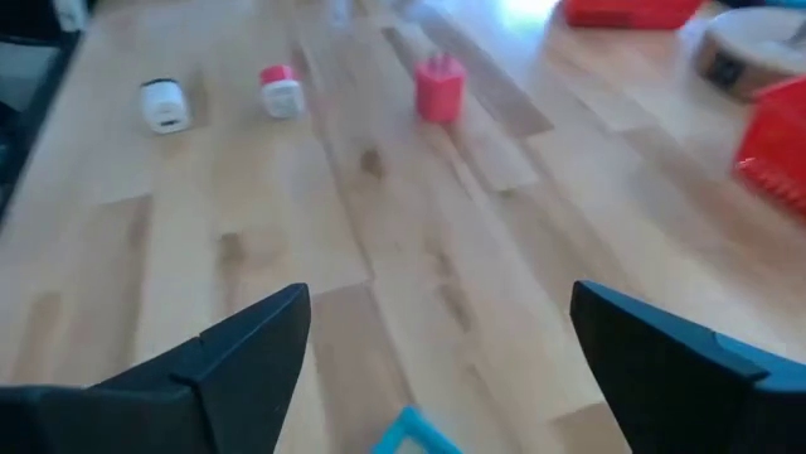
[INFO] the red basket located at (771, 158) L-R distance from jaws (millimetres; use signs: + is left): -228
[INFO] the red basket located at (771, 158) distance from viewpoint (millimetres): 268
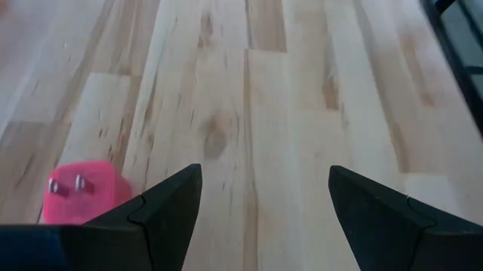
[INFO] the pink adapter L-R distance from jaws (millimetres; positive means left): 94
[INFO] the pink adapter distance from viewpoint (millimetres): 131
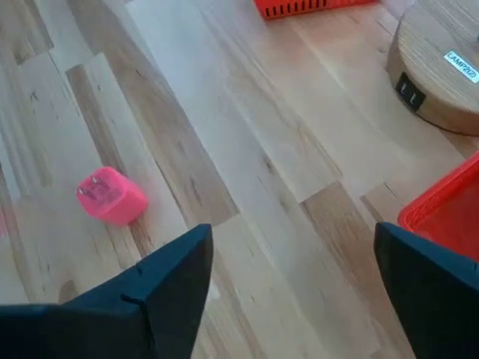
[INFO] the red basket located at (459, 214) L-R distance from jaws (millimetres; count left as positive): -133
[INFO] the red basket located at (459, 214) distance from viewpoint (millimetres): 244
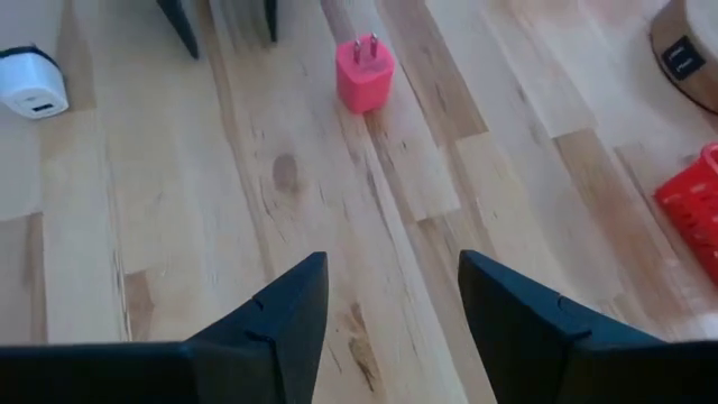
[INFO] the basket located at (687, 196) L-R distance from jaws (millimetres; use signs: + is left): -201
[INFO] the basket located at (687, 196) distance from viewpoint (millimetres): 238
